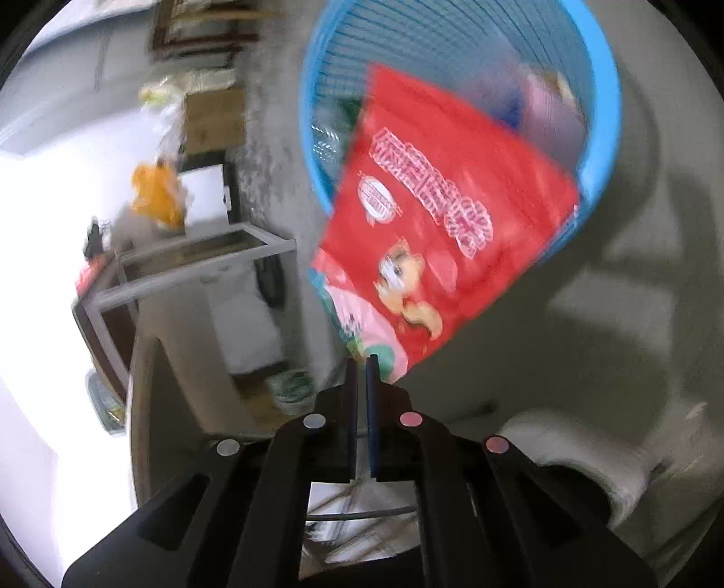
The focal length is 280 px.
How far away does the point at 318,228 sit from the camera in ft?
2.299

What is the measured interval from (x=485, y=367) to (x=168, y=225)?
164.1 cm

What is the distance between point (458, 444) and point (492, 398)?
15.62 inches

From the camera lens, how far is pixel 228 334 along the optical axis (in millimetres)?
1218

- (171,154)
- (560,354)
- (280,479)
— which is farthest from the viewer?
(171,154)

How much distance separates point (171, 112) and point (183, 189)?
46.3cm

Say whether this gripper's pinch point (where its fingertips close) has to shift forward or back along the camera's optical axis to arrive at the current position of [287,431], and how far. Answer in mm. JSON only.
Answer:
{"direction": "back", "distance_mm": 62}

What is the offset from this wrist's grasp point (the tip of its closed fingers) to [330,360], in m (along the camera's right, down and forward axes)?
(-0.094, 0.166, 0.783)

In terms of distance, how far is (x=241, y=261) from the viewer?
787 mm

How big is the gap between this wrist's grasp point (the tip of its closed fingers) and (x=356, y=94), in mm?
231

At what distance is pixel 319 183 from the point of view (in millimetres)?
213

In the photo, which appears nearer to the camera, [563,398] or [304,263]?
[563,398]

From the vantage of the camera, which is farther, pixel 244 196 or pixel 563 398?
pixel 244 196

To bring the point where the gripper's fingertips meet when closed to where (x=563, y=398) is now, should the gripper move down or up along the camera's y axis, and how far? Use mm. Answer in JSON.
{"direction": "down", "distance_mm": 96}

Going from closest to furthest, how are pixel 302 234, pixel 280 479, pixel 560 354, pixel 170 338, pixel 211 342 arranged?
1. pixel 280 479
2. pixel 560 354
3. pixel 170 338
4. pixel 211 342
5. pixel 302 234

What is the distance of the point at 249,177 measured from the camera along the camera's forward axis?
3.527 ft

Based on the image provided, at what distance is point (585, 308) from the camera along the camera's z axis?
236mm

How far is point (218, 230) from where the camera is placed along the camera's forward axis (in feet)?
4.279

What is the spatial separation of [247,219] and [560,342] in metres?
1.352

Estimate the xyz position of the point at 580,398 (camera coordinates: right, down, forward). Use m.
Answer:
(0.289, 0.129, 0.258)

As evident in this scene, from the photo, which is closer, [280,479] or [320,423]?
[280,479]

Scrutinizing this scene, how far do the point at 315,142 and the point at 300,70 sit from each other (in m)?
0.578

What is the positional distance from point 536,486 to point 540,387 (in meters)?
0.352

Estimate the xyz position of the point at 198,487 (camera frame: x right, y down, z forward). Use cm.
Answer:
(-3.7, 4.4, 4.6)

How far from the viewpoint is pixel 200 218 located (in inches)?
49.86

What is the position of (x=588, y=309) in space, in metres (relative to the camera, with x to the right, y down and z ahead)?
(0.259, 0.012, 0.235)

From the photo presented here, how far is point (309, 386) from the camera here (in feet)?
3.712
